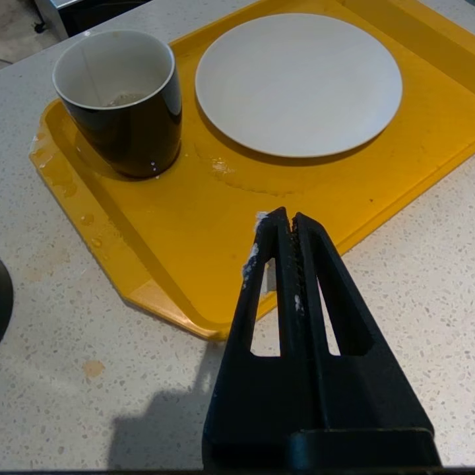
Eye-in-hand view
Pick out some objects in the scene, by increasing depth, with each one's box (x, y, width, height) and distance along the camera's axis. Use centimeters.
1. black cup: [53, 30, 128, 148], 38.2 cm
2. white plate: [195, 14, 207, 144], 44.6 cm

